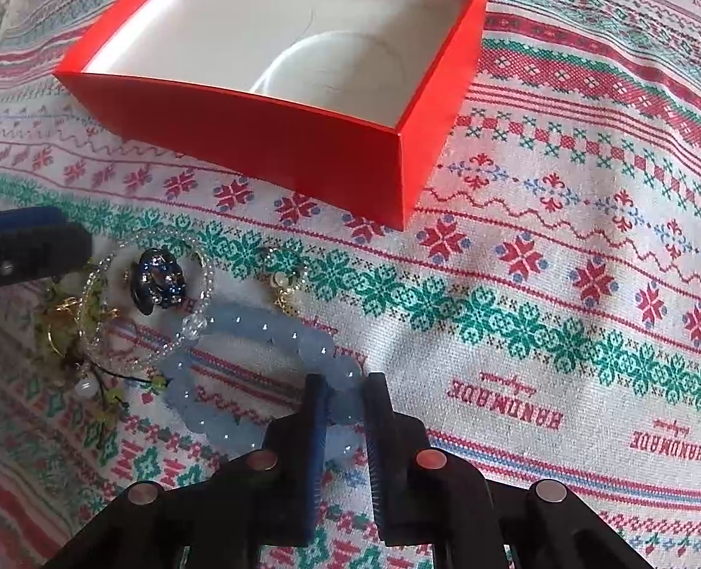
Please tell me the depth of pixel <203, 469> as seen from the camera.
[A] 343 millimetres
[B] 627 millimetres
[C] 103 millimetres
[D] 188 millimetres
[C] 103 millimetres
For this image, determine the depth of the bed seen at <629, 254>.
[A] 104 millimetres
[B] 417 millimetres
[C] 165 millimetres
[D] 263 millimetres
[A] 104 millimetres
Along the viewing direction, how far away is the empty red box seen at <251, 140>?
[A] 58 millimetres
[B] 109 millimetres
[C] 206 millimetres
[D] 390 millimetres
[B] 109 millimetres
